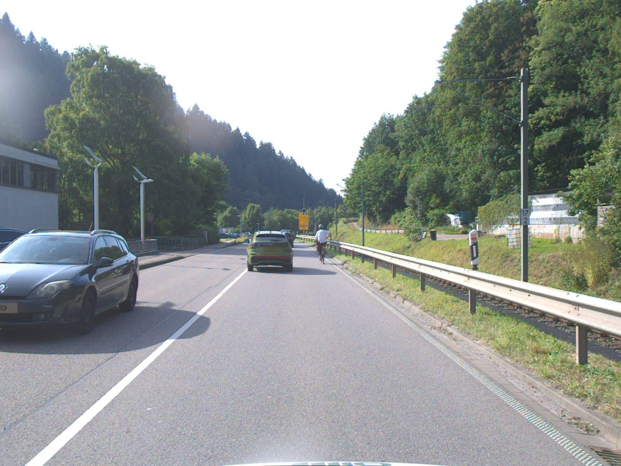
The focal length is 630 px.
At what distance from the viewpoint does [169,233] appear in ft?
183

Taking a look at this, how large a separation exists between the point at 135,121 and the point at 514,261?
101ft

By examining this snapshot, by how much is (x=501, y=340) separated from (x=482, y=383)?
5.71ft

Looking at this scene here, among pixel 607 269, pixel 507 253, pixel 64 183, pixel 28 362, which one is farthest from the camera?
pixel 64 183

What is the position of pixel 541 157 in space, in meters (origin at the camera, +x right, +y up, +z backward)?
(26.65, 8.32, -72.30)

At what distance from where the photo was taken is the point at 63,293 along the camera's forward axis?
930cm

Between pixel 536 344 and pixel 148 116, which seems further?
pixel 148 116

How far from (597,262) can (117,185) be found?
35185 millimetres

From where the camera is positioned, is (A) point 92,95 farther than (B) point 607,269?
Yes

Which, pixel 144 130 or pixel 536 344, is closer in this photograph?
pixel 536 344

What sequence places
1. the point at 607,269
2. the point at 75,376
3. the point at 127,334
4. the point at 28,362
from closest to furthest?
the point at 75,376 < the point at 28,362 < the point at 127,334 < the point at 607,269

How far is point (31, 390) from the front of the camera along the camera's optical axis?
591cm

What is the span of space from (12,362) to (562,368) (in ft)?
20.1

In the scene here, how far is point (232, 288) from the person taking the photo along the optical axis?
54.6 feet

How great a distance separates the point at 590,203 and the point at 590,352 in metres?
22.6

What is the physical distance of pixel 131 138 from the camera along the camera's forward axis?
49296 mm

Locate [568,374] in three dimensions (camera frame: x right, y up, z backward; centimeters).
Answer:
(258, -135, -629)

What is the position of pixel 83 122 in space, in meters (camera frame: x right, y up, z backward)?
(-17.14, 7.95, -47.18)

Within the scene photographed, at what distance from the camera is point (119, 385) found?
6139 mm

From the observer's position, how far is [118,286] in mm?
10578

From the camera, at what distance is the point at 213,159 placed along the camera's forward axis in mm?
72444

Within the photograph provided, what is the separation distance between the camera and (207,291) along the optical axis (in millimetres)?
15914

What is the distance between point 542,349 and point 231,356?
3703mm
